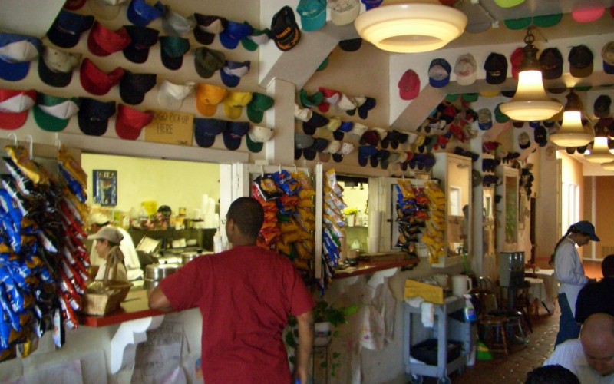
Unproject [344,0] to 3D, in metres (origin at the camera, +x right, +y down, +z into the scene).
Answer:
(0.24, -1.20, 3.41)

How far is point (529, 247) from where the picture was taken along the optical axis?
10.1 metres

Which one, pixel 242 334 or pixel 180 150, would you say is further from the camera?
pixel 180 150

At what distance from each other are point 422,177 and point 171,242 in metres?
2.92

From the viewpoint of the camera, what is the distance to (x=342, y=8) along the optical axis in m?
3.43

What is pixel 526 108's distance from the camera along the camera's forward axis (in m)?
3.58

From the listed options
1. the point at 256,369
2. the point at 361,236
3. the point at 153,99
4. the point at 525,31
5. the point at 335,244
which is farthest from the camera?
the point at 361,236

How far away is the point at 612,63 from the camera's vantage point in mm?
4379

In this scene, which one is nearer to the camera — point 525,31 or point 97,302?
point 97,302

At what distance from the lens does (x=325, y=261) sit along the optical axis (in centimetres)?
393

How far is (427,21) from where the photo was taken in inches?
85.7

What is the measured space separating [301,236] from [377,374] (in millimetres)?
1938

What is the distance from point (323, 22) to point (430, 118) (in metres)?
2.58

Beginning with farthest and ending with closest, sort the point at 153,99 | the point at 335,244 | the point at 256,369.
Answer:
the point at 335,244
the point at 153,99
the point at 256,369

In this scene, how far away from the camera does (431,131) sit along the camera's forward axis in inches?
237

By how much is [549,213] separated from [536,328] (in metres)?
3.87

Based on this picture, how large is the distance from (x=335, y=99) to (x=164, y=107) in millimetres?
1585

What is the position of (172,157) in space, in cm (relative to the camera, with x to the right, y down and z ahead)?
(-80, -20, 326)

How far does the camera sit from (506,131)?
320 inches

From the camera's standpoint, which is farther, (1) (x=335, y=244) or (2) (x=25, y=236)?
(1) (x=335, y=244)

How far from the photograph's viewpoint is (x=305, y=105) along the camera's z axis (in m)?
4.18

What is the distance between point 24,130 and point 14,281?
2.40ft

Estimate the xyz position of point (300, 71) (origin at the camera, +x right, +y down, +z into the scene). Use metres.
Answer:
(-0.05, -0.87, 3.93)
